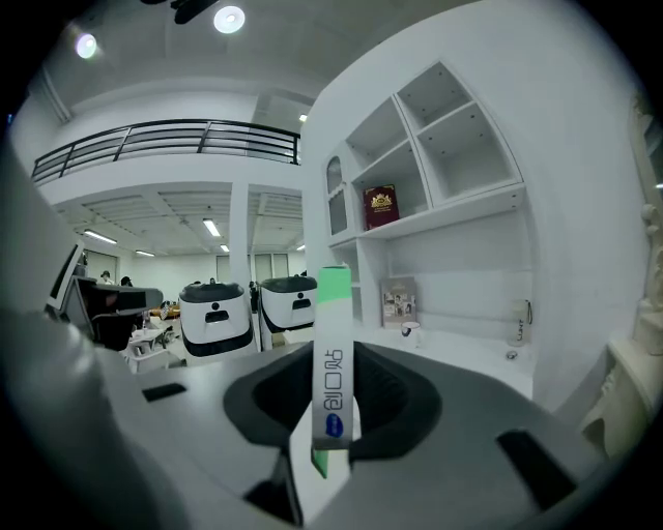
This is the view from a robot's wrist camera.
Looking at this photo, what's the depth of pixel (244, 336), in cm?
109.1
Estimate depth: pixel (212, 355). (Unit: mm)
883
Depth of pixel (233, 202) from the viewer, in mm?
1789
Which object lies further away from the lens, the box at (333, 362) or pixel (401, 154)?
pixel (401, 154)
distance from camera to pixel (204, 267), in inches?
188.9
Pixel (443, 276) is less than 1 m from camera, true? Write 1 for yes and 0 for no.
1
